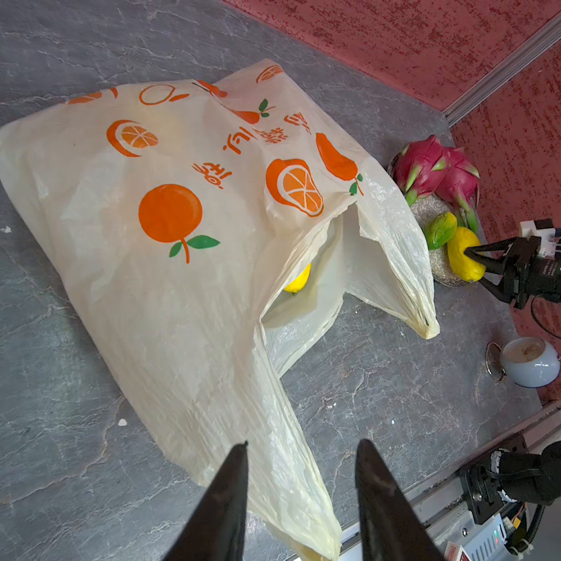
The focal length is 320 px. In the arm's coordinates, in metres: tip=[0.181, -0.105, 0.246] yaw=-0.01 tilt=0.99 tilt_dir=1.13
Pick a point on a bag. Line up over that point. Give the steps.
Bag: at (182, 191)
Going straight down, the gripper lands at: (198, 439)
Gap right in the picture ≈ -0.030 m
Gap up in the picture ≈ 0.154 m
Picture right, in the arm's axes = (cos(yaw), sin(yaw)) = (cos(-0.01), sin(-0.01)) = (1.000, -0.010)
Picture up, in the arm's axes = (-sin(yaw), cos(yaw)) = (0.010, 1.000)
Move = gap right × picture right + gap up × picture up = -0.030 × (1.000, -0.010) + 0.154 × (0.010, 1.000) = (-0.028, 0.154) m
Goal = tip + move = (0.181, -0.105) + (-0.028, 0.154) = (0.153, 0.049) m
Length of the move = √((-0.028)² + 0.154²) = 0.157 m
Lined up to begin with (within 0.02 m)? 0.157 ≥ 0.02, so no
